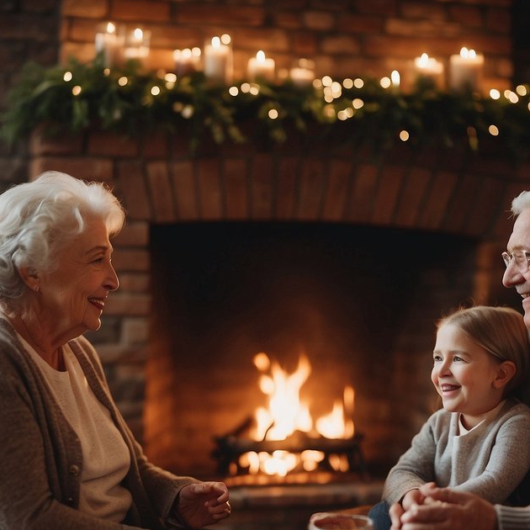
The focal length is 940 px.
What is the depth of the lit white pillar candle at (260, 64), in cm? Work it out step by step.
Endpoints: (260, 50), (260, 78)
Actual size ≈ 9.0 cm
Size in the image = 78 - 50 = 28 px
Distance = focal length × actual size / size in the image = 940 × 9.0 / 28 = 302.1 cm
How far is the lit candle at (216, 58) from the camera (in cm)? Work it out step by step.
Endpoints: (223, 34), (224, 82)
Actual size ≈ 15.2 cm
Size in the image = √((224 - 223)² + (82 - 34)²) = 48 px
Distance = focal length × actual size / size in the image = 940 × 15.2 / 48 = 297.7 cm
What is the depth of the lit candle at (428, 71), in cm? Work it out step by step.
Endpoints: (414, 59), (442, 82)
Actual size ≈ 12.1 cm
Size in the image = √((442 - 414)² + (82 - 59)²) = 36 px
Distance = focal length × actual size / size in the image = 940 × 12.1 / 36 = 315.9 cm
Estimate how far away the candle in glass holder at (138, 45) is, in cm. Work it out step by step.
Endpoints: (137, 27), (138, 60)
Actual size ≈ 10.8 cm
Size in the image = √((138 - 137)² + (60 - 27)²) = 33 px
Distance = focal length × actual size / size in the image = 940 × 10.8 / 33 = 307.6 cm
